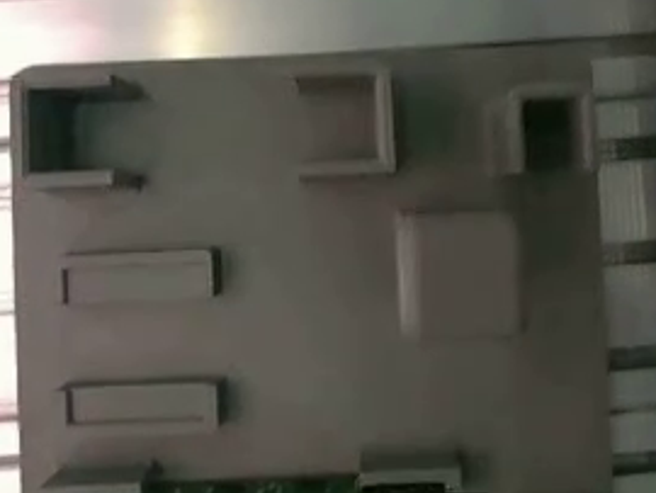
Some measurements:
**Question:** Quick one: depth of pixel (649, 59) (inches)?
**Answer:** 14.0

**Question:** Please tell me whether pixel (445, 110) or pixel (411, 239) is farther from the camera.
**Answer:** pixel (445, 110)

**Question:** How far away does pixel (236, 231) sit from the point where this was shot (inches)?
**Answer:** 14.0

